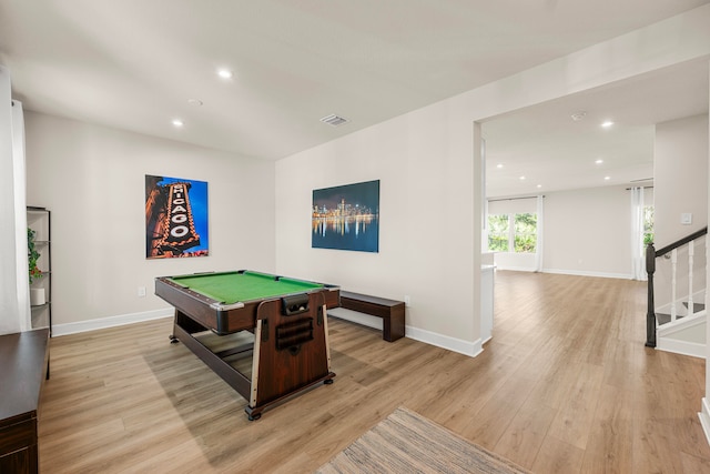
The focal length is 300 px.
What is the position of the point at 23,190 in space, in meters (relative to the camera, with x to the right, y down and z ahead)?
(-3.21, -0.45, 2.87)

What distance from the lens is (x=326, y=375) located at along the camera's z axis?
8.18 ft

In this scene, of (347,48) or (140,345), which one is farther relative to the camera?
(140,345)

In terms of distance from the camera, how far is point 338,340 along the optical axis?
350 centimetres

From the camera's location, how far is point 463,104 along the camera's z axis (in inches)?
120

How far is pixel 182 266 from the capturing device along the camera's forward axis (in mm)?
4566

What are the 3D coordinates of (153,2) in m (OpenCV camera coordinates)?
(-1.26, -1.47, 1.86)

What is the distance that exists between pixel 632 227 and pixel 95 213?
453 inches

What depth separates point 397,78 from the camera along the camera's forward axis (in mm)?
2781

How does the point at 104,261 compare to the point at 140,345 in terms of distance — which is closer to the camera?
the point at 140,345

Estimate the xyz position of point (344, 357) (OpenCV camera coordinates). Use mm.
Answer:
(-107, 1223, 2992)

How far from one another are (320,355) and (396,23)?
258 centimetres

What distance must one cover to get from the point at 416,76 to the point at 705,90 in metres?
2.84

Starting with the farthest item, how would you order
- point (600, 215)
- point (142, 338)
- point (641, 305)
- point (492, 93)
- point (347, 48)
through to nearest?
point (600, 215)
point (641, 305)
point (142, 338)
point (492, 93)
point (347, 48)

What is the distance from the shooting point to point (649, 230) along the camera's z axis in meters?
7.86

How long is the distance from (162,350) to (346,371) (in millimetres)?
2054

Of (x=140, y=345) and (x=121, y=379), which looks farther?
(x=140, y=345)

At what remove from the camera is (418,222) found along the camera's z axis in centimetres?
346

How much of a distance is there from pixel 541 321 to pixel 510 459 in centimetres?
317

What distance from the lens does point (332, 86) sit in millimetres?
2924

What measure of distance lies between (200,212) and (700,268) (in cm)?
671

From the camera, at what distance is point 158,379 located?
101 inches

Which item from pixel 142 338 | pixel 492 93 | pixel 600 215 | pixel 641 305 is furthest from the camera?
pixel 600 215
